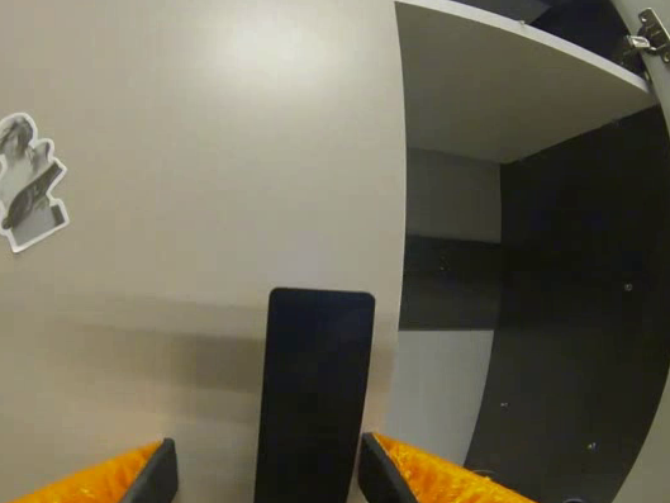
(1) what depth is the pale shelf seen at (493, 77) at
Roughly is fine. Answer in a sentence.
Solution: The range from the camera to the pale shelf seen at (493, 77) is 10 in.
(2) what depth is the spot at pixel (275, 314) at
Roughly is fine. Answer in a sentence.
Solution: The range from the camera to the spot at pixel (275, 314) is 4 in.
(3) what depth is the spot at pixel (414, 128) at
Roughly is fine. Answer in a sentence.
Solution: The range from the camera to the spot at pixel (414, 128) is 15 in.
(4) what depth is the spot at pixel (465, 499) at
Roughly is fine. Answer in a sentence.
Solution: The range from the camera to the spot at pixel (465, 499) is 3 in.
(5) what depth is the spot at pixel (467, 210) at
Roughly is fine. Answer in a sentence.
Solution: The range from the camera to the spot at pixel (467, 210) is 19 in.
